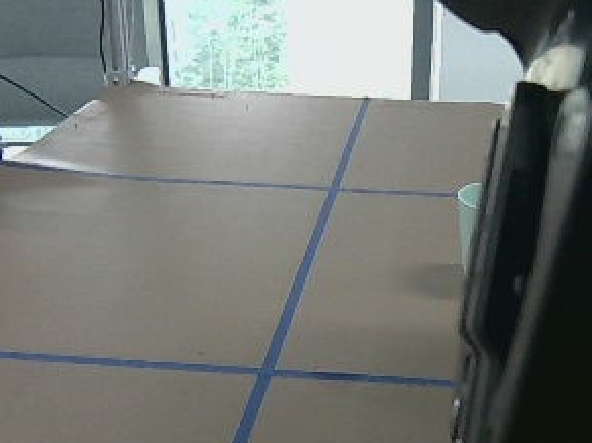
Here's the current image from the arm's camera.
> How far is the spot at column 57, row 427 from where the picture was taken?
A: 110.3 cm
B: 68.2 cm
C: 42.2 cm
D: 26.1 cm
B
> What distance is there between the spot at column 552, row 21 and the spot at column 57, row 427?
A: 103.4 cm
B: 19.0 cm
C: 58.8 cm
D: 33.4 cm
C
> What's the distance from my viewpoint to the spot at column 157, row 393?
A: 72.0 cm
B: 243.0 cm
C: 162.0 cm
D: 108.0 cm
A
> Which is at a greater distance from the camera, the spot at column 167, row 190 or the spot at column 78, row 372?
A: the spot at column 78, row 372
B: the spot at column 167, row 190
B
